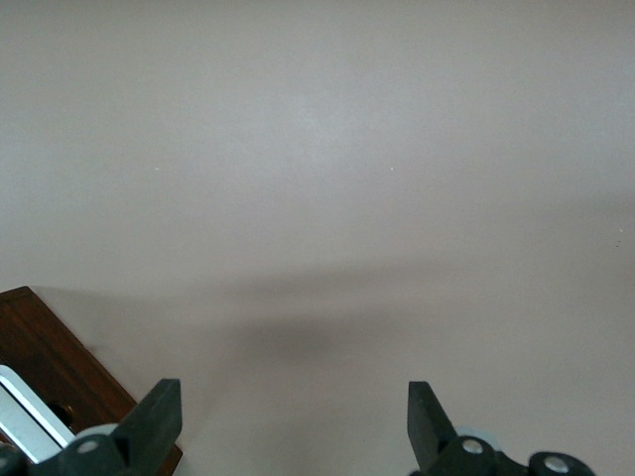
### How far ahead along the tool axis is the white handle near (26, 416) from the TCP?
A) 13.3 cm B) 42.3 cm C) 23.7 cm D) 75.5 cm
C)

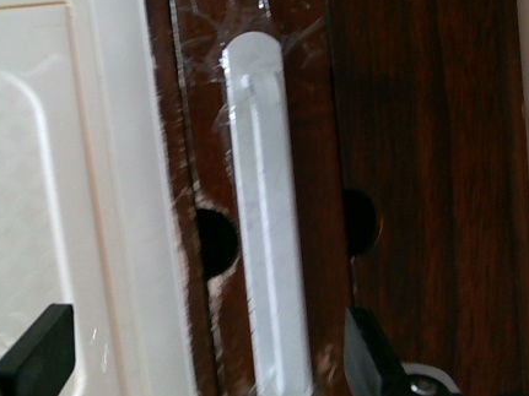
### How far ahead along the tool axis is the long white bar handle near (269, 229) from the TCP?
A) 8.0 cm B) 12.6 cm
A)

